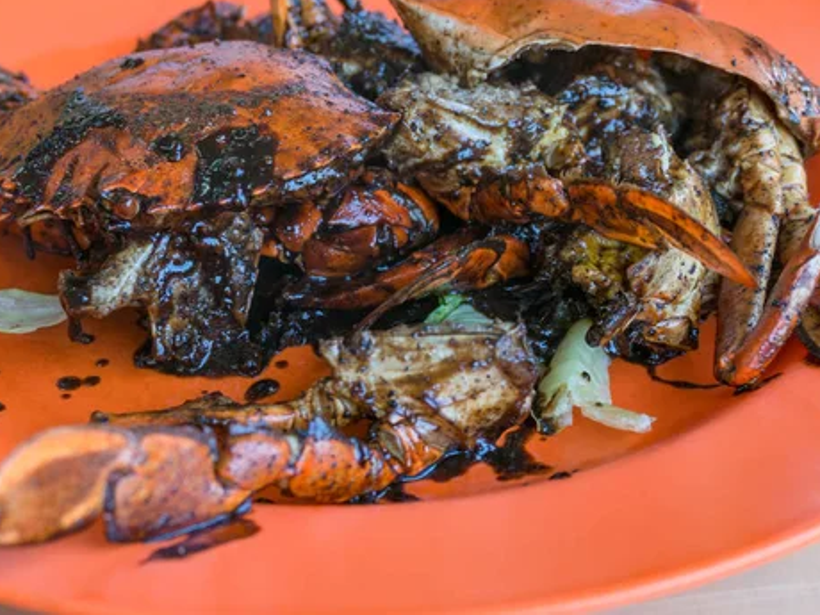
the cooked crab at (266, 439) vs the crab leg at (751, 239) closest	cooked crab
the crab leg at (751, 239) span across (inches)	0.8
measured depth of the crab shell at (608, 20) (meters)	0.394
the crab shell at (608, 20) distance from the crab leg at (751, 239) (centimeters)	7.1
